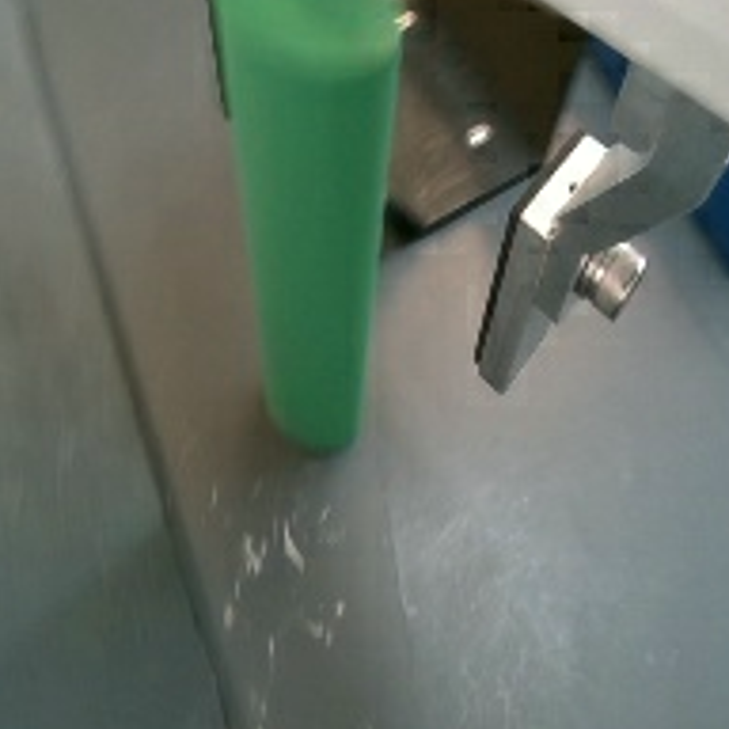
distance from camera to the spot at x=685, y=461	25.6 centimeters
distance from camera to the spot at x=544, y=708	21.8 centimeters
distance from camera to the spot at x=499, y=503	24.5 centimeters
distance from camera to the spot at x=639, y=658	22.6 centimeters
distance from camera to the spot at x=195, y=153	30.3 centimeters
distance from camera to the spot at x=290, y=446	24.8 centimeters
